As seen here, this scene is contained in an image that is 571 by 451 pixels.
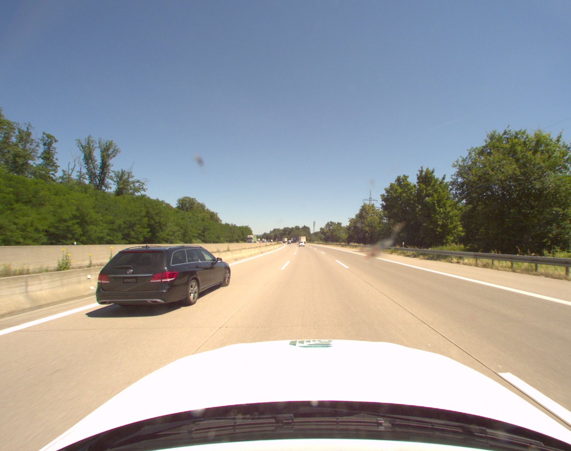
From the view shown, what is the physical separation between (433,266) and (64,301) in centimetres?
1553

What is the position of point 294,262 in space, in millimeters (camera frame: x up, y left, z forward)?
(-2742, -748, 19848)

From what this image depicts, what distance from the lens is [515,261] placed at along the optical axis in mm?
12149

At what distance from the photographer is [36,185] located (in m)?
38.9

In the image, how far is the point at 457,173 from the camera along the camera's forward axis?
20894mm

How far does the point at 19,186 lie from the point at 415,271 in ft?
142

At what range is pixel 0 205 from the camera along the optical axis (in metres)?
29.6

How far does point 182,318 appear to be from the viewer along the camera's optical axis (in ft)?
18.3

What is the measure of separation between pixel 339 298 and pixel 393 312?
1872 mm

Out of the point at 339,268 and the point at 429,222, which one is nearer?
the point at 339,268

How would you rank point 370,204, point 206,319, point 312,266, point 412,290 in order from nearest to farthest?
point 206,319 < point 412,290 < point 312,266 < point 370,204

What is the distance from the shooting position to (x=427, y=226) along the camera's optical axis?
99.9 ft

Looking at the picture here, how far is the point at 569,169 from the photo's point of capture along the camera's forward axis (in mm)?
17482

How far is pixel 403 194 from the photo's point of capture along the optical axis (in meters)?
31.9

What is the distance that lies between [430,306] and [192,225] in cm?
8257

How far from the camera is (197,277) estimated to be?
7.14m

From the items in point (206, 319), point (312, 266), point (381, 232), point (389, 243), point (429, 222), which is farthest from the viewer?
point (381, 232)

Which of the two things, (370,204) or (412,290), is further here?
(370,204)

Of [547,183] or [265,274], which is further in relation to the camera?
[547,183]

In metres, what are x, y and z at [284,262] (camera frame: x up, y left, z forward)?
(-2.74, -0.05, 19.75)

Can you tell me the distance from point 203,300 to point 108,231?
42.2m

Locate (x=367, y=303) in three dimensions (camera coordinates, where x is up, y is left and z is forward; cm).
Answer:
(-190, -206, 638)

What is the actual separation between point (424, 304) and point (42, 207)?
47472 millimetres
